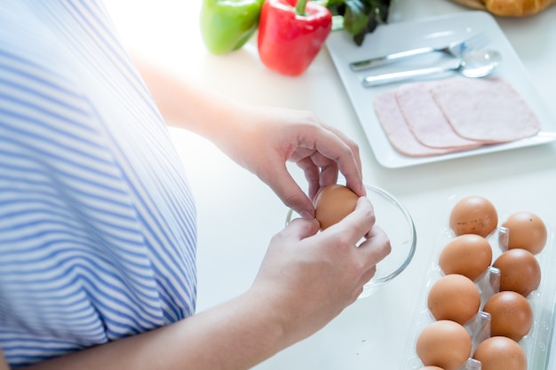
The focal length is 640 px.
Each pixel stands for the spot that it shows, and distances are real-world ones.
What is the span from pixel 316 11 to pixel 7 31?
79cm

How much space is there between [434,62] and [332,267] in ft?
2.28

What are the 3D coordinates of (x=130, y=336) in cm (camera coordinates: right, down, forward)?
(-13, 14, 58)

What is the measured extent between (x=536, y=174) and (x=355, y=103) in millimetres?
314

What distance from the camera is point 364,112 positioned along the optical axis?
42.9 inches

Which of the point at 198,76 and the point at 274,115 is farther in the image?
the point at 198,76

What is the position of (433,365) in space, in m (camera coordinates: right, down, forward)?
(0.18, 0.20, 0.73)

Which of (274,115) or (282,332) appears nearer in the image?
(282,332)

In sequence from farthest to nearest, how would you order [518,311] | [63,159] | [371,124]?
[371,124] > [518,311] > [63,159]

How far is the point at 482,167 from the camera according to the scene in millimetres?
1009

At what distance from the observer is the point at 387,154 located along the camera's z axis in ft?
3.34

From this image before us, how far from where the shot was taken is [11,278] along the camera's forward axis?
0.47m

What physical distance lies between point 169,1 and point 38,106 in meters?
0.96

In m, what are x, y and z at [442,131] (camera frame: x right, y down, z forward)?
(0.27, -0.09, 1.04)

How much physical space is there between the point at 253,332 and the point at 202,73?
0.71 meters

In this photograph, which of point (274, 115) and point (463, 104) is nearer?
point (274, 115)

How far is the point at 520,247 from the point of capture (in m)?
0.84

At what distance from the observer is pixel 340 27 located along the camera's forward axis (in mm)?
1245

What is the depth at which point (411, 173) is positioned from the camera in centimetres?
100

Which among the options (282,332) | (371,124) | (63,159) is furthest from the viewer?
(371,124)

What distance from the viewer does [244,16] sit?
46.5 inches

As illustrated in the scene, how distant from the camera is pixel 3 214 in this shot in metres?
0.45

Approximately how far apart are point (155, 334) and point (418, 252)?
1.43 feet
